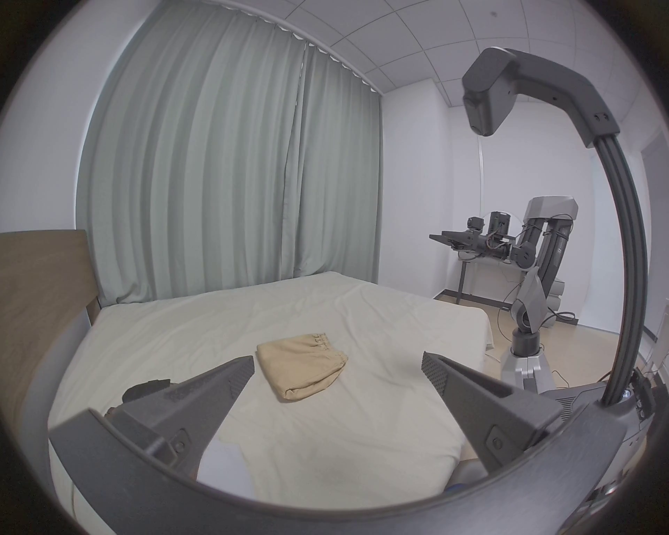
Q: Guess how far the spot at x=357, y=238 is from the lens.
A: 208.7 centimetres
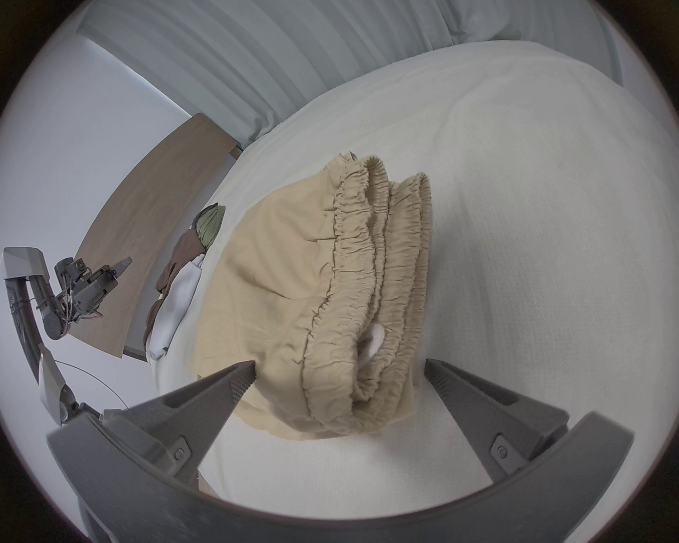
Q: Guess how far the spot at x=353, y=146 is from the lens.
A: 22.7 centimetres
